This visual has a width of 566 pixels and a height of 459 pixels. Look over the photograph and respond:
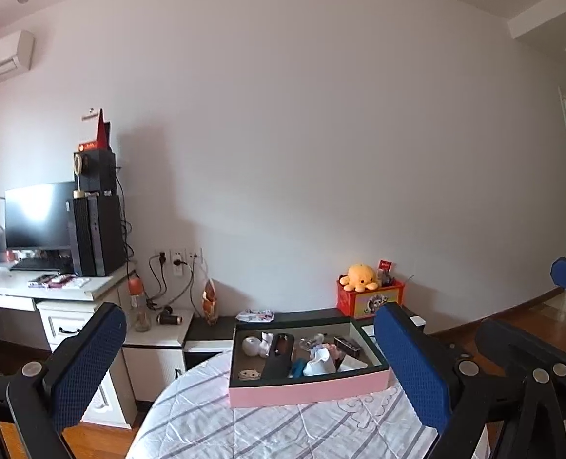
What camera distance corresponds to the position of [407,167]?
1.663 meters

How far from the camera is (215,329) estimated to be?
4.610 feet

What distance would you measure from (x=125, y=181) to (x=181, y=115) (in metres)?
0.467

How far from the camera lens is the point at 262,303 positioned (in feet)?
5.272

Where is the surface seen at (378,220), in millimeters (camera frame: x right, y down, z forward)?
(548, -49, 1662)

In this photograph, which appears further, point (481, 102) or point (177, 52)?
point (481, 102)

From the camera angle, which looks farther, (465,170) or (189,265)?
(465,170)

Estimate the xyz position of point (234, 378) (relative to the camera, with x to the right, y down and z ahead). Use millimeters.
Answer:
(-82, 273, 494)

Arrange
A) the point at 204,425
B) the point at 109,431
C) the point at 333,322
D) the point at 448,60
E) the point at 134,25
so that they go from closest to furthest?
1. the point at 204,425
2. the point at 333,322
3. the point at 109,431
4. the point at 134,25
5. the point at 448,60

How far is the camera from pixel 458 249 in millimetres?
1771

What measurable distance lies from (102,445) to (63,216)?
3.812 ft

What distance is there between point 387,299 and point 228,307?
0.847 metres

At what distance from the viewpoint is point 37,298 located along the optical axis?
0.917 m

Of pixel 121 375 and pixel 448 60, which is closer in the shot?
pixel 121 375

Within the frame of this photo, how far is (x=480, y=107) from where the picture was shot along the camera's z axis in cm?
172.4

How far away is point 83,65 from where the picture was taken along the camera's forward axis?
1323mm

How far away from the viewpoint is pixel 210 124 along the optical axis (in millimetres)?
1481

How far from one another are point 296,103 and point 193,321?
1.298 m

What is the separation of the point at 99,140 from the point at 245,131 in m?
0.749

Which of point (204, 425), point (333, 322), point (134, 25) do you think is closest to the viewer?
point (204, 425)

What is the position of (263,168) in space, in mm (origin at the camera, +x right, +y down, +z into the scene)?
(-102, -319, 1541)

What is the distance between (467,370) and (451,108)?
2.126 metres

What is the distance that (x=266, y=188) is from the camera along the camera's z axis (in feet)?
5.095
